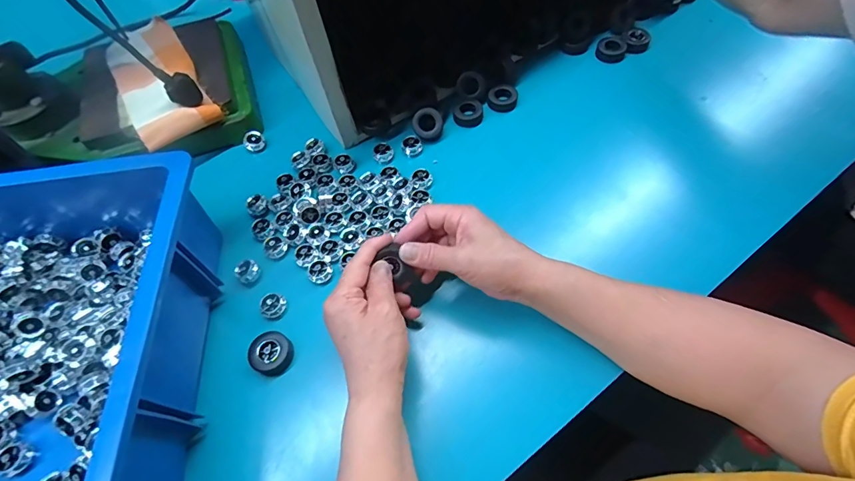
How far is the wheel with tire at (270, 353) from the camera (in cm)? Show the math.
Edges: (247, 353), (294, 353)
True span ≈ 4.3 cm
Apparent span = 294 - 247 = 47 px
Focal length ≈ 420 px
Distance = focal length × true span / apparent span = 420 × 4.3 / 47 = 38.4 cm
